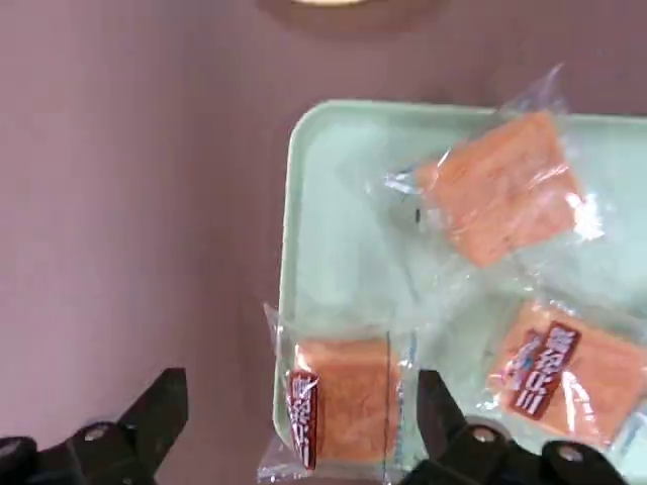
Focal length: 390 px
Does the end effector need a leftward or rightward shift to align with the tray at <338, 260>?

Should be right.

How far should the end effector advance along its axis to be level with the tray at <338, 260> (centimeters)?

Looks like 13.8 centimeters.

